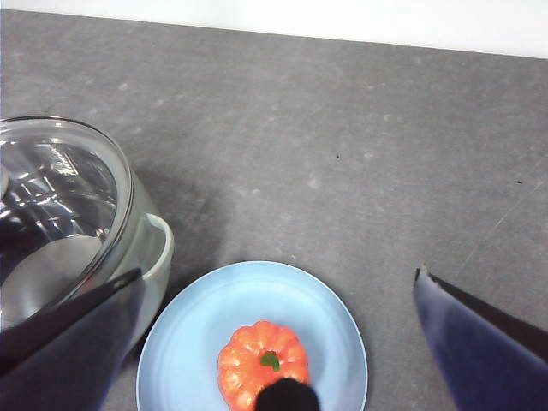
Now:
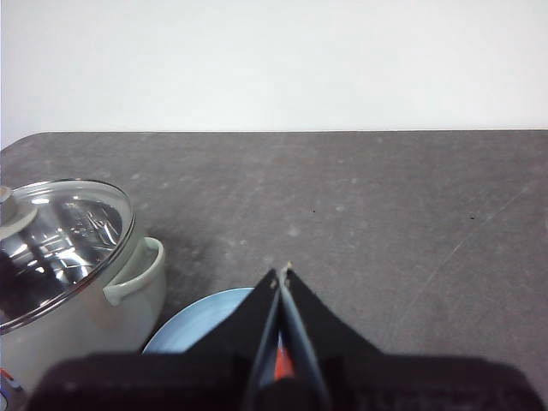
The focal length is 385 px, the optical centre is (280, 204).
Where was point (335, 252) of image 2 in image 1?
[361, 214]
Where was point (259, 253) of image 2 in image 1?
[274, 209]
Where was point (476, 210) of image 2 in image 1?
[526, 172]
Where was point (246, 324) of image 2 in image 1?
on the gripper
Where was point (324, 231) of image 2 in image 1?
[350, 185]
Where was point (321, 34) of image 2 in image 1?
out of view
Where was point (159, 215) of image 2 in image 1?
[156, 145]
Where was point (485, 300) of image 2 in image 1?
[526, 291]
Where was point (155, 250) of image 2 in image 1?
[160, 229]
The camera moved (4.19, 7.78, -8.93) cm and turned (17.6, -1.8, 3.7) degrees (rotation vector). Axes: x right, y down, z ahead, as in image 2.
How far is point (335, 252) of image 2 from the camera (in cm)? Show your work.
Same point in image 1: (361, 214)
Lens distortion: small
Corrected for the turn = (361, 214) rotated by (-17.6, 1.8, -3.7) degrees = (383, 332)
Shift in y = 332 - 252 = 80 px
Pixels from centre = 332 - 204 = 128 px
Depth = (focal length * move down - pixels from centre * move ahead) / shift = (385 * 7.78 - 128 * (-8.93)) / 80 = (2995.3 - (-1143.04)) / 80 = 4138.34 / 80 = 51.7 cm
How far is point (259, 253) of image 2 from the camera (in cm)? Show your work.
Same point in image 1: (274, 209)
Lens distortion: small
Corrected for the turn = (274, 209) rotated by (-17.6, 1.8, -3.7) degrees = (291, 332)
Shift in y = 332 - 253 = 79 px
Pixels from centre = 332 - 204 = 128 px
Depth = (focal length * move down - pixels from centre * move ahead) / shift = (385 * 7.78 - 128 * (-8.93)) / 79 = (2995.3 - (-1143.04)) / 79 = 4138.34 / 79 = 52.4 cm
